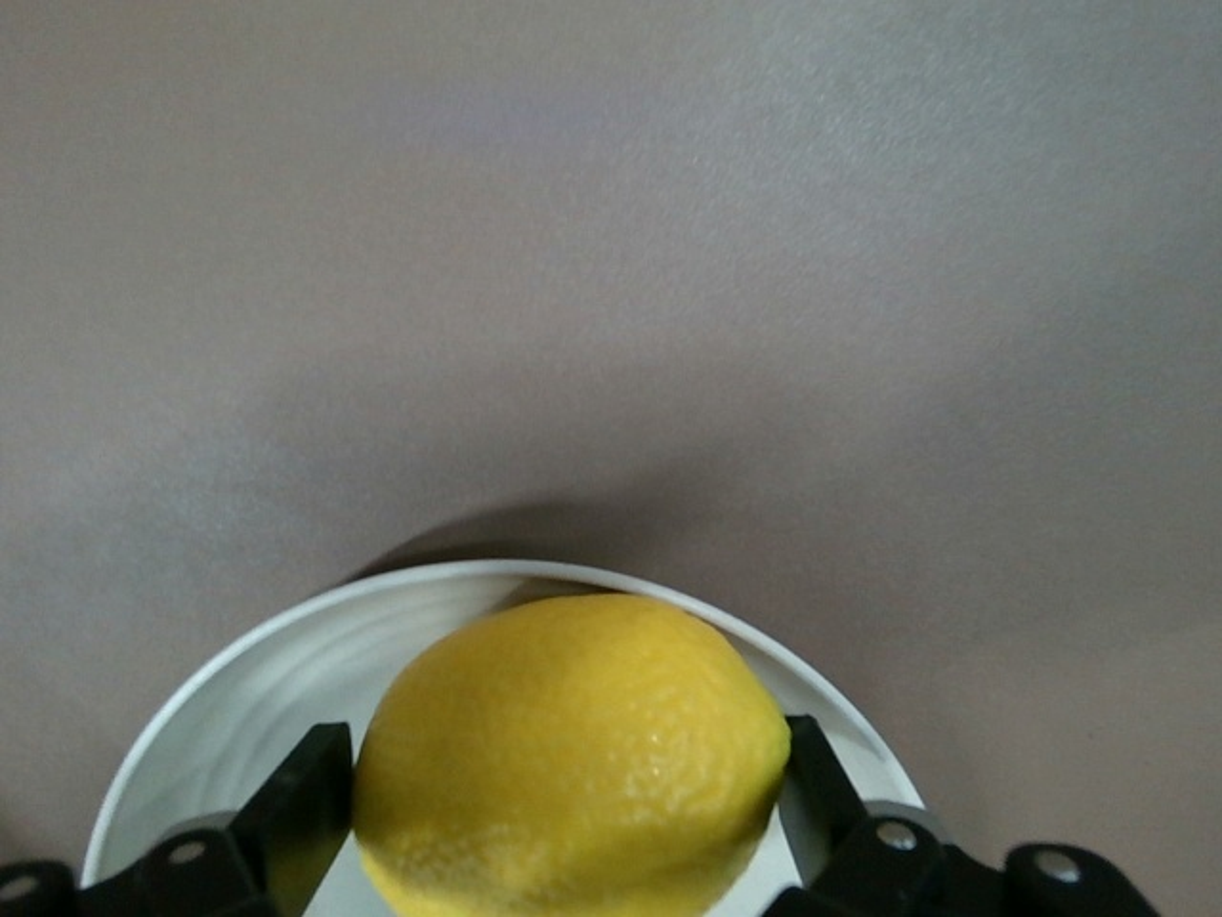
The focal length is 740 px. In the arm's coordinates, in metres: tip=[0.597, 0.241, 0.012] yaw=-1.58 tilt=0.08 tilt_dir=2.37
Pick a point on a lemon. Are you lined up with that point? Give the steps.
Lemon: pixel (575, 759)
Where the gripper would land: (567, 730)
Offset right in the picture: about 0.007 m
Offset up in the picture: about 0.020 m (as if seen from straight overhead; perspective puts the point's pixel below the landing spot)
Picture right, in the arm's axes = (cos(yaw), sin(yaw)) = (cos(-1.58), sin(-1.58)) = (-0.009, -1.000)
Picture up, in the arm's axes = (-sin(yaw), cos(yaw)) = (1.000, -0.009)
Move = offset right * picture right + offset up * picture up = 0.007 * (-0.009, -1.000) + 0.020 * (1.000, -0.009) = (0.020, -0.007) m
Goal = tip + move = (0.597, 0.241) + (0.020, -0.007) = (0.617, 0.234) m
Length of the move = sqrt(0.020^2 + (-0.007)^2) = 0.021 m
Lined up (within 0.02 m)? 0.021 >= 0.02, so no
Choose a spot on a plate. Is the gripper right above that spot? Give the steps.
Plate: pixel (319, 663)
Where the gripper would land: (567, 730)
Offset right in the picture: about -0.054 m
Offset up in the picture: about 0.017 m
Picture right, in the arm's axes = (cos(yaw), sin(yaw)) = (cos(-1.58), sin(-1.58)) = (-0.009, -1.000)
Picture up, in the arm's axes = (-sin(yaw), cos(yaw)) = (1.000, -0.009)
Move = offset right * picture right + offset up * picture up = -0.054 * (-0.009, -1.000) + 0.017 * (1.000, -0.009) = (0.017, 0.054) m
Goal = tip + move = (0.597, 0.241) + (0.017, 0.054) = (0.614, 0.295) m
Length of the move = sqrt(0.017^2 + 0.054^2) = 0.057 m
Lined up (within 0.02 m)? 0.057 >= 0.02, so no
